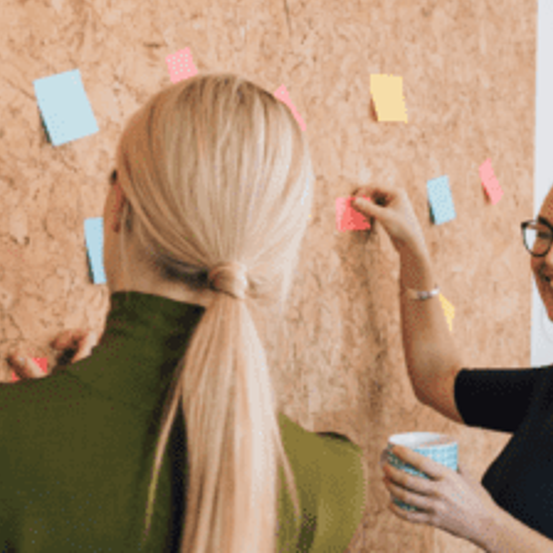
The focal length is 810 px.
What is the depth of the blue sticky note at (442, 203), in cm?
170.7
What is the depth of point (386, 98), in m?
1.586
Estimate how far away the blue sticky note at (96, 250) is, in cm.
115.6
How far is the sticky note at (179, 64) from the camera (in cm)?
124.0
